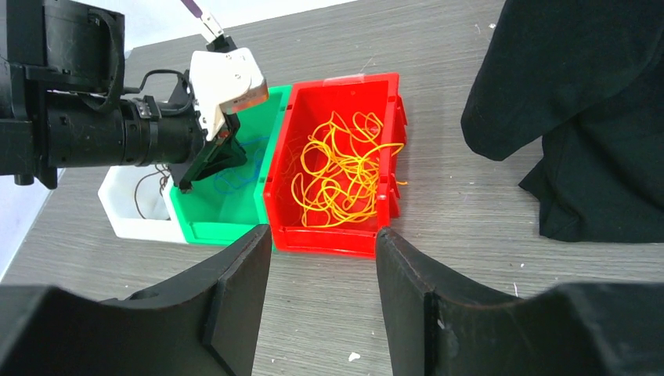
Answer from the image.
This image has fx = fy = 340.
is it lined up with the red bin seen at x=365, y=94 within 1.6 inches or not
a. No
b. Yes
a
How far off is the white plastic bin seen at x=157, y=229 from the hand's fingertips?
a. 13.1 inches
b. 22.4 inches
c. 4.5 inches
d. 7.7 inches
a
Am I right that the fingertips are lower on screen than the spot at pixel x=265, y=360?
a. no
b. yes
a
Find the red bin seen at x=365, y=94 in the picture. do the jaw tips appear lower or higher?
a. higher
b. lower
b
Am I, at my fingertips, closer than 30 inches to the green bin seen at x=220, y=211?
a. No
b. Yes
b
